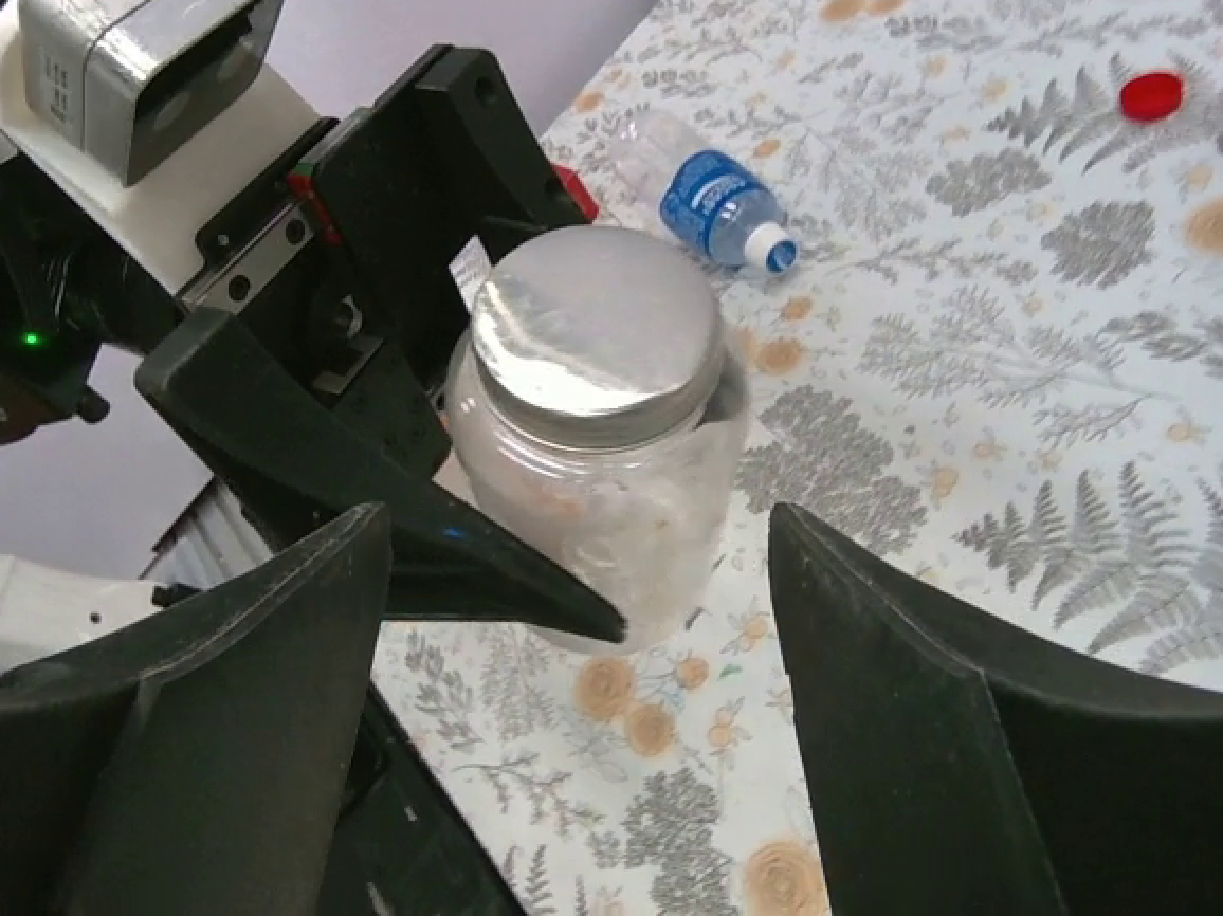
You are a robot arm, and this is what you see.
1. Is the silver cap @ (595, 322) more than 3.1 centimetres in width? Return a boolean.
True
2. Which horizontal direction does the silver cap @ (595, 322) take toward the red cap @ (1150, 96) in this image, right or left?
Right
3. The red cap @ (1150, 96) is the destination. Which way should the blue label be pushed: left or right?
Right
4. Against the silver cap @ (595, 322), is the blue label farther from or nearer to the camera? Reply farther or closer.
Farther
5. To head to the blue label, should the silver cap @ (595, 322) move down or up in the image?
Up
